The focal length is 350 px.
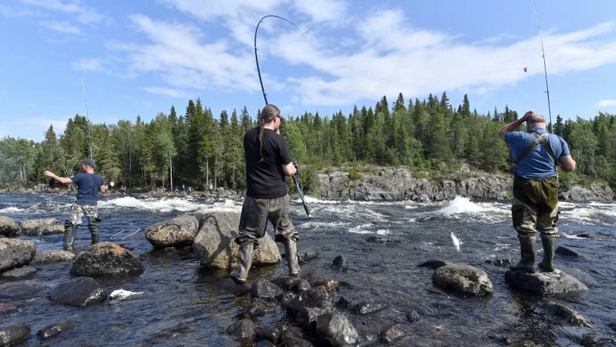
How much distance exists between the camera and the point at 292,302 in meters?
5.14

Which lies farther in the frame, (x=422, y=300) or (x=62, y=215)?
(x=62, y=215)

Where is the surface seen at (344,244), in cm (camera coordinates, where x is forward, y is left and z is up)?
(1190, -125, -240)

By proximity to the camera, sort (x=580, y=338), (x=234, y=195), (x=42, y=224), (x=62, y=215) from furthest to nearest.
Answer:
(x=234, y=195), (x=62, y=215), (x=42, y=224), (x=580, y=338)

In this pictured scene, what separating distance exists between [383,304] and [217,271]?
3876 millimetres

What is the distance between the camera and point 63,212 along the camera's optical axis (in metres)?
25.2

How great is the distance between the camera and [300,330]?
444cm

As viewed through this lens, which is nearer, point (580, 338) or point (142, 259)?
point (580, 338)

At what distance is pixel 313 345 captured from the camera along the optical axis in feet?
13.4

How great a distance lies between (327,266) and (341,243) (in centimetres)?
375

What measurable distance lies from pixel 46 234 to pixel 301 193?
12.4 m

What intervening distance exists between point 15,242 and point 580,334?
36.5 feet

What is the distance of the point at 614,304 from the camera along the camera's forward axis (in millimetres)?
5973

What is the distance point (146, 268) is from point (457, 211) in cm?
2402

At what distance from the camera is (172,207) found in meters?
30.4

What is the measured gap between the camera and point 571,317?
5.02m

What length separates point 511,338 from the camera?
4.48 metres

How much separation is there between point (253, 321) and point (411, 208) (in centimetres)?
3491

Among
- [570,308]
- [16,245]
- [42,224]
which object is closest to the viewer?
[570,308]

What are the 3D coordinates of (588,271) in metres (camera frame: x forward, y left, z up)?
(8.30, -6.65, -2.32)

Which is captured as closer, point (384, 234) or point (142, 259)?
point (142, 259)

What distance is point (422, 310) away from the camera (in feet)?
18.0

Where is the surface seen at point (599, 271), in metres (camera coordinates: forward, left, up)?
(8.36, -6.95, -2.34)
